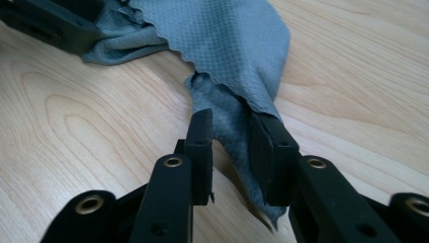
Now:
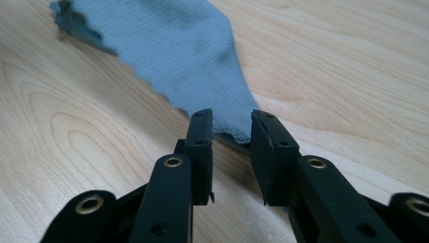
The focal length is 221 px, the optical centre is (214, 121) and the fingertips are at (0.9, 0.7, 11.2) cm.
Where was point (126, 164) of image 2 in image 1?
[129, 151]
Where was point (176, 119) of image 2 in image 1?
[182, 104]
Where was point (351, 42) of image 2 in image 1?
[370, 23]
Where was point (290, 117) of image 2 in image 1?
[305, 104]
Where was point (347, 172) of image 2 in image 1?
[366, 163]
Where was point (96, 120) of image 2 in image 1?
[95, 104]
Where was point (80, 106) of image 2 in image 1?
[77, 88]
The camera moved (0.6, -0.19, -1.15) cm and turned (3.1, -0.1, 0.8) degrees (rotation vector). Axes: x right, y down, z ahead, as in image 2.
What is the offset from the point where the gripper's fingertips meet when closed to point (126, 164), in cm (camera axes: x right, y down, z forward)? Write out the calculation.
Same point in image 1: (129, 151)
Lens distortion: small
With the camera's turn undone = (129, 151) rotated by (-3.1, 0.1, -0.8) degrees = (129, 164)
Shift in x = 129 − 126 = 3 px, too small to triangulate
Estimated depth ≈ 13.6 cm
Right of the camera = (x − centre x) × depth ÷ focal length = (126 − 214) × 13.6 ÷ 221 = -5.4 cm
Down from the camera = (y − centre y) × depth ÷ focal length = (164 − 121) × 13.6 ÷ 221 = 2.6 cm
Offset = (right, down, depth) − fingertips = (-5.4, 2.6, 13.6) − (0.9, 0.7, 11.2) = (-6.3, 1.9, 2.4) cm
Would the fingertips close on that exact spot? no
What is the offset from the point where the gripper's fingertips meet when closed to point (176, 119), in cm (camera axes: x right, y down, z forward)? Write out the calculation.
Same point in image 1: (182, 104)
Lens distortion: small
With the camera's turn undone = (182, 104) rotated by (-3.1, 0.1, -0.8) degrees = (182, 116)
Shift in x = 182 − 176 = 6 px, too small to triangulate
Estimated depth ≈ 15.3 cm
Right of the camera = (x − centre x) × depth ÷ focal length = (176 − 214) × 15.3 ÷ 221 = -2.6 cm
Down from the camera = (y − centre y) × depth ÷ focal length = (119 − 121) × 15.3 ÷ 221 = -0.1 cm
Offset = (right, down, depth) − fingertips = (-2.6, -0.1, 15.3) − (0.9, 0.7, 11.2) = (-3.5, -0.8, 4.1) cm
Would the fingertips close on that exact spot? no
